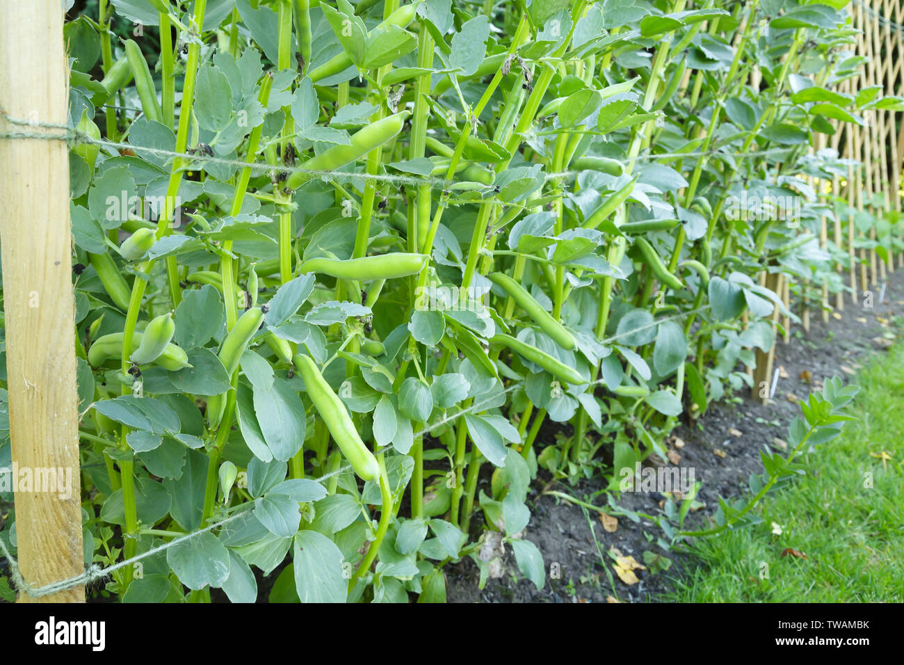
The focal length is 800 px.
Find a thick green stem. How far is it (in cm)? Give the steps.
Position in the image: (380, 525)
Endpoints: (351, 592), (382, 452)
Size in the image = sqrt((382 - 351)^2 + (592 - 452)^2) = 143 px
Real size ≈ 16.6 cm
Depth = focal length * real size / size in the image = 800 * 16.6 / 143 = 92.9 cm
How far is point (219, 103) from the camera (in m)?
0.749
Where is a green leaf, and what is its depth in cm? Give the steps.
Position in the image: (140, 414)
Endpoints: (94, 403), (180, 423)
Size in the image = sqrt((180 - 94)^2 + (423 - 403)^2) = 88 px
Real size ≈ 8.7 cm
Depth = focal length * real size / size in the image = 800 * 8.7 / 88 = 79.1 cm
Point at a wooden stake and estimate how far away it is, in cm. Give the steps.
Position in the image: (769, 357)
Endpoints: (760, 401), (777, 273)
Size in the image = sqrt((777 - 760)^2 + (401 - 273)^2) = 129 px
Real size ≈ 31.0 cm
Depth = focal length * real size / size in the image = 800 * 31.0 / 129 = 192.2 cm
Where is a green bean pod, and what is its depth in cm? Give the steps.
Position in the image: (368, 266)
Endpoints: (300, 268), (425, 261)
Size in the image = sqrt((425 - 300)^2 + (268 - 261)^2) = 125 px
Real size ≈ 13.0 cm
Depth = focal length * real size / size in the image = 800 * 13.0 / 125 = 83.2 cm
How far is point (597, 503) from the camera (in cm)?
144.9
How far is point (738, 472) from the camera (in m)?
1.615
